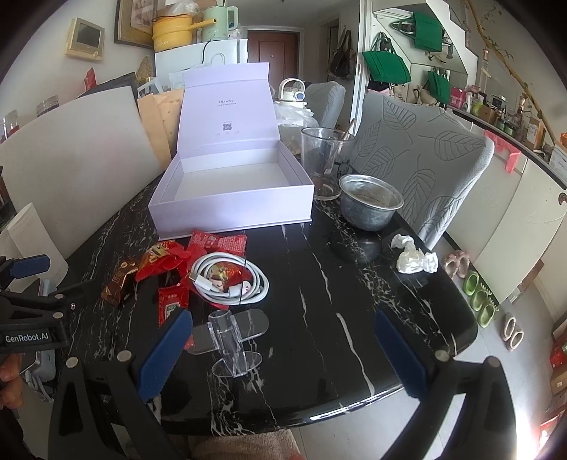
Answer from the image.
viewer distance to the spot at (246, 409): 5 inches
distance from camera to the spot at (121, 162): 13 inches
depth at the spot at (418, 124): 17 inches
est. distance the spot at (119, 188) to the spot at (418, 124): 28 inches
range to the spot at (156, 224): 10 inches
